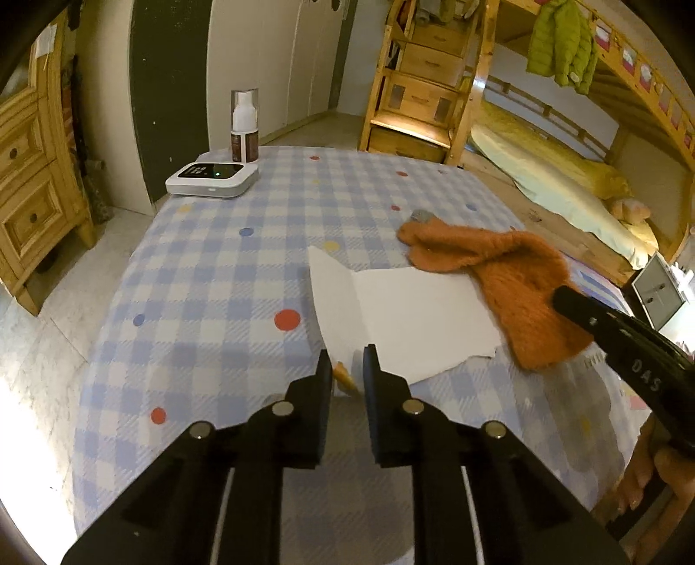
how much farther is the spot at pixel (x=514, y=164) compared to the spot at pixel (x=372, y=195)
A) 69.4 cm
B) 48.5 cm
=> A)
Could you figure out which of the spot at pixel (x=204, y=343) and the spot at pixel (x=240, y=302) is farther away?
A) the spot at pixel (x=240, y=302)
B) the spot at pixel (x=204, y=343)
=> A)
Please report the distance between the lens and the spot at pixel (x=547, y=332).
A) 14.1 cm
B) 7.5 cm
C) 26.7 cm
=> A)
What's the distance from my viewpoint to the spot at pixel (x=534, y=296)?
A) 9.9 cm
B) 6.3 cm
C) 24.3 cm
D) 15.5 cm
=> D)
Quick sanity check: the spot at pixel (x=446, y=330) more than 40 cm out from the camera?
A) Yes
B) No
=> B)
